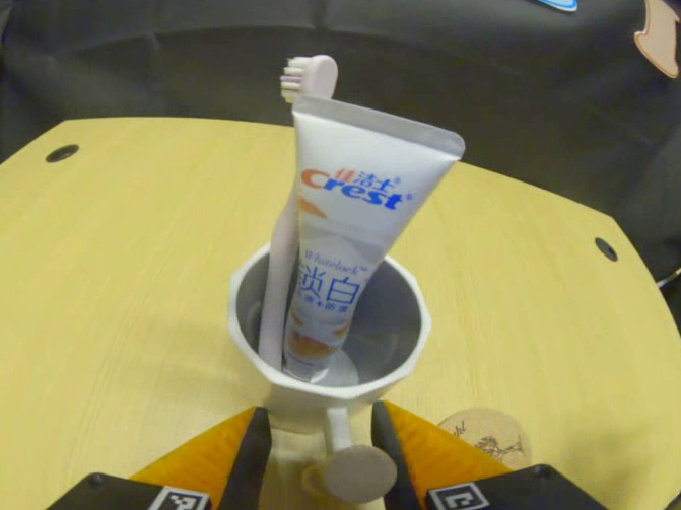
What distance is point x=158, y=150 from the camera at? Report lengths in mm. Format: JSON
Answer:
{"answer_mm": 411}
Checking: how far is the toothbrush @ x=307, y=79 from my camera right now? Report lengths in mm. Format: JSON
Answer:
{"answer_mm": 97}
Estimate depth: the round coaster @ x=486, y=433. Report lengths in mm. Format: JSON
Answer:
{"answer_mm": 200}
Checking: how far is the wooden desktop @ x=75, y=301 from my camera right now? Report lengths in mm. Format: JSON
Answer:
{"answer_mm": 214}
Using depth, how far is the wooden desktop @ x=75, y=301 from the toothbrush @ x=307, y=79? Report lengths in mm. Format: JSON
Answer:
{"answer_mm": 276}
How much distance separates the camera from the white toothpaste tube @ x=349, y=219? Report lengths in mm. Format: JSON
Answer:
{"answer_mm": 98}
